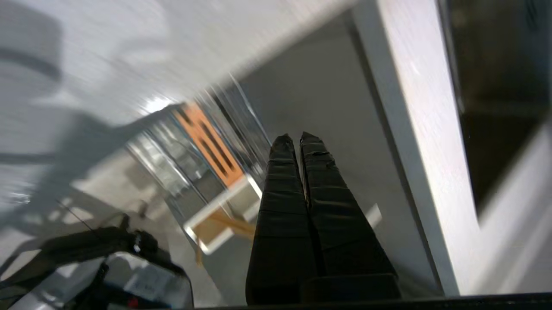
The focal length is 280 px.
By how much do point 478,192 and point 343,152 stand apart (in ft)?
0.934

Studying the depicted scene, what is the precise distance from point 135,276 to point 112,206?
0.268 m

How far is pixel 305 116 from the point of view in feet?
1.921

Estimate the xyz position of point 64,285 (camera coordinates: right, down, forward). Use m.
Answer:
(-0.524, 0.326, 0.711)

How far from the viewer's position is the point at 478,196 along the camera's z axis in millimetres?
560

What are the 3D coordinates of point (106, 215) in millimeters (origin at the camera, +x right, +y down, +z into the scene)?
(-563, 199, 958)

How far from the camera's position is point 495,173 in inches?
23.38

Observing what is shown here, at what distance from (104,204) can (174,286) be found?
363mm

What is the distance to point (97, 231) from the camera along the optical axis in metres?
0.885

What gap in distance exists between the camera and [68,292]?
28.12 inches

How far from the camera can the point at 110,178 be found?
944 millimetres

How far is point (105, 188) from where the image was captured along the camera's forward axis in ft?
3.091

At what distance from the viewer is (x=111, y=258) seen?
789 millimetres

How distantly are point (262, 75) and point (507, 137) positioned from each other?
588mm

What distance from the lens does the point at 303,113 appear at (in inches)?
23.00

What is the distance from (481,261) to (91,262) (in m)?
0.963

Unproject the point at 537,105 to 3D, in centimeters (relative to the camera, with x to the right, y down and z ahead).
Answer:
(65.9, -12.8, 68.3)
